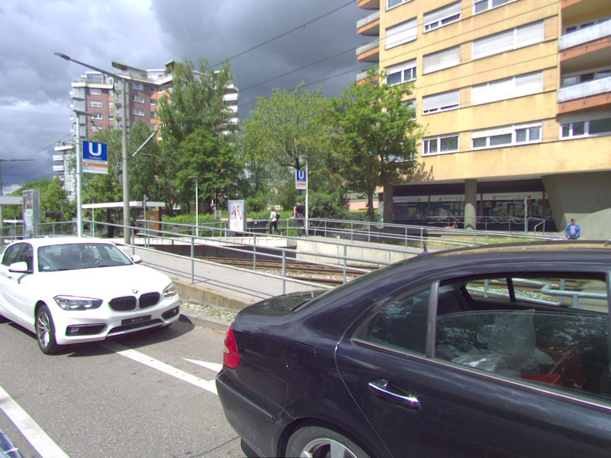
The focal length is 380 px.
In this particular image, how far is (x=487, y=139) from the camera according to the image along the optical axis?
80.6ft

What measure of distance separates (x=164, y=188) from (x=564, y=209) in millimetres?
44731

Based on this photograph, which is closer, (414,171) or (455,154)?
(455,154)

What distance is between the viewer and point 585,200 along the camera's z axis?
73.4ft

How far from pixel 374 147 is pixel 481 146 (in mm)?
7213

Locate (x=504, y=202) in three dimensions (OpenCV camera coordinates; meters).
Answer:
(13.78, -1.77, 27.47)

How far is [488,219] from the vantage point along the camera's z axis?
28364mm

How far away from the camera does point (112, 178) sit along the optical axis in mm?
54565

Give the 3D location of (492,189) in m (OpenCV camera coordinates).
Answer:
(13.10, -2.71, 27.77)

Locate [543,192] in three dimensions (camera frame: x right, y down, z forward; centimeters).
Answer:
(1559, -232, 2605)

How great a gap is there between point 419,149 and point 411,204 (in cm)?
567

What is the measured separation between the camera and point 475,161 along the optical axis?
24.9m

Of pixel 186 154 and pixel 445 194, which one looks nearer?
pixel 445 194

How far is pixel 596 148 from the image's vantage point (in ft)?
68.9

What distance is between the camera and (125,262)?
6.09 m

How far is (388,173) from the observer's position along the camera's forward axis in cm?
2541

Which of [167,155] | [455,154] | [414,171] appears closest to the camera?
[455,154]

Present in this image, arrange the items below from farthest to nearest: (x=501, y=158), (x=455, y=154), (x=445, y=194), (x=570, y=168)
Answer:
(x=445, y=194), (x=455, y=154), (x=501, y=158), (x=570, y=168)

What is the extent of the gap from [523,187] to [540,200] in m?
1.30

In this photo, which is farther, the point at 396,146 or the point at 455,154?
the point at 455,154

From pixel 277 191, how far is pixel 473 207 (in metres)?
35.6

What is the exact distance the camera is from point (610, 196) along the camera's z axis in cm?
2170

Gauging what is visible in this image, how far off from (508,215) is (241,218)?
18.8 meters
